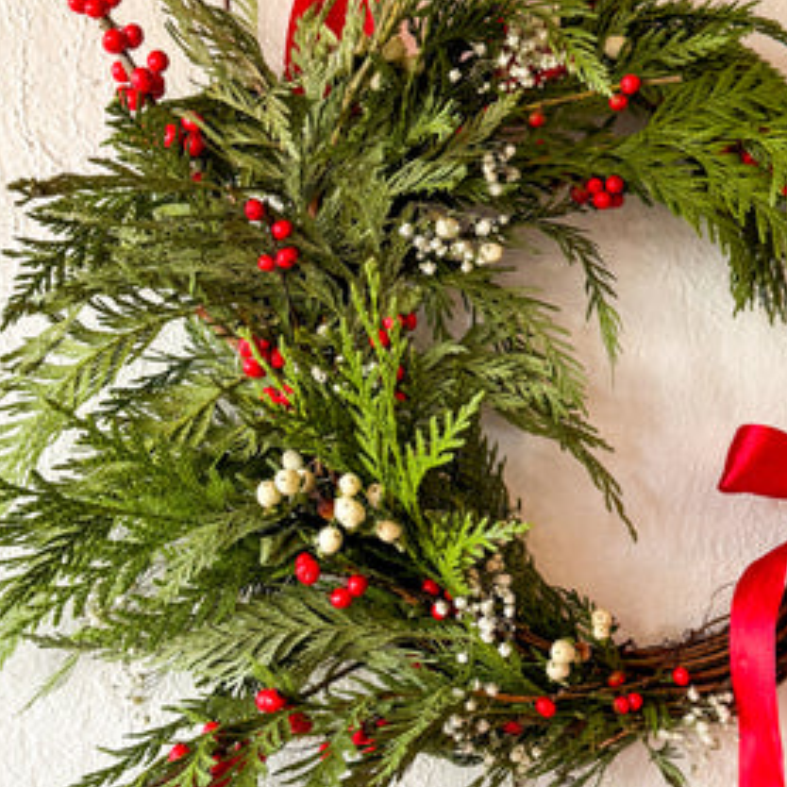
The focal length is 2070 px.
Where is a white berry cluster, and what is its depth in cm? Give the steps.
Pixel: (343, 505)
Edge pixels: (267, 477), (403, 536)
Size in pixels = √((403 - 267)² + (536 - 477)²) = 148 px
Physical size ≈ 5.7 cm
Depth = focal length · physical size / size in pixels = 2070 · 5.7 / 148 = 79.7 cm
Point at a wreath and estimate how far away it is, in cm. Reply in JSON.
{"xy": [386, 369], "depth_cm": 79.0}
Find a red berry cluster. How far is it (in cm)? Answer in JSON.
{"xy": [114, 35], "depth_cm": 81.3}
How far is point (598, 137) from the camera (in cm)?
88.1
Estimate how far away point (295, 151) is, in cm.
82.2
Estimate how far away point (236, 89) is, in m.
0.831
